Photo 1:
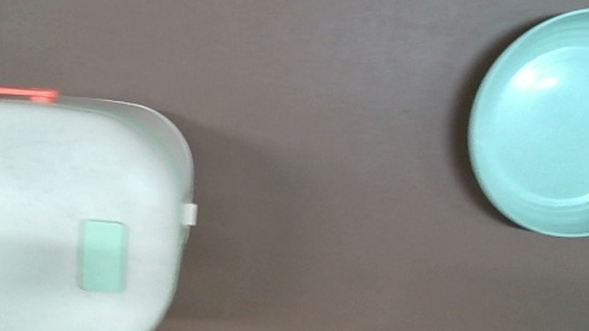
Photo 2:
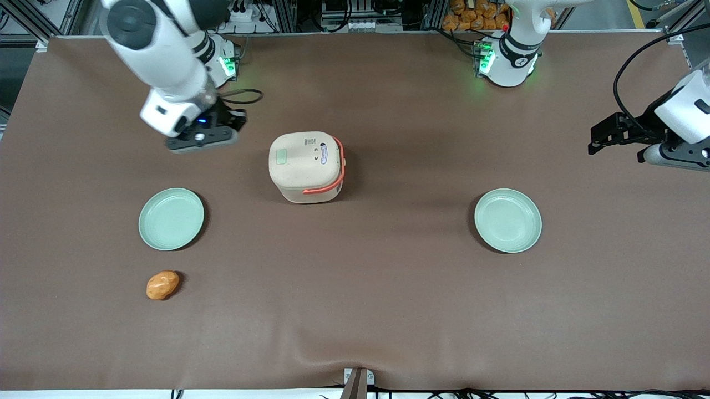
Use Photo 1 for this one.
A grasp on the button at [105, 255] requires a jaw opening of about 0.026 m.
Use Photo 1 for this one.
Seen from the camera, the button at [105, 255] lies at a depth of 0.291 m.
